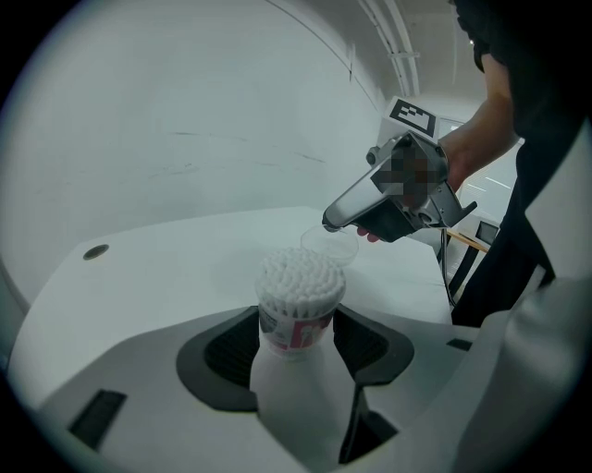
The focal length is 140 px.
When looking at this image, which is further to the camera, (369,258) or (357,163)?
(357,163)

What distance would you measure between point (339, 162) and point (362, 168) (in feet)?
1.705

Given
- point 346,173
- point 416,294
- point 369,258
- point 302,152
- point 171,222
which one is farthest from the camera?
point 346,173

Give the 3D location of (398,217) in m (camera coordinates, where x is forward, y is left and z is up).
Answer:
(0.155, -0.130, 0.025)

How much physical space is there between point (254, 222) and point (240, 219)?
0.049 m

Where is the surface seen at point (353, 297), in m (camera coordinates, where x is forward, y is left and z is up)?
(0.192, -0.086, -0.090)

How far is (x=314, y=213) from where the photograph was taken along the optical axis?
1.972 feet

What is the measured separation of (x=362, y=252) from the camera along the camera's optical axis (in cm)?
31.5

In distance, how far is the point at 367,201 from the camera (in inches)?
4.99

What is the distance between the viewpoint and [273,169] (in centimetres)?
74.2

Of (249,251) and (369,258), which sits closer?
(249,251)

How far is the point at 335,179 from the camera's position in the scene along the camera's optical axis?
1205 millimetres

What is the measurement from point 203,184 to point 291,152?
0.541m

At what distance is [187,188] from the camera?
0.482 meters

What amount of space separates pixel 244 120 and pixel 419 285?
0.873 m

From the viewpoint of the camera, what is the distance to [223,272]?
0.632 ft

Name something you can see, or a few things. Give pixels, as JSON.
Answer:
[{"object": "clear lid", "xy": [331, 245]}, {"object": "cotton swab container", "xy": [298, 286]}]

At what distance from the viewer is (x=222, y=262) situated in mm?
214
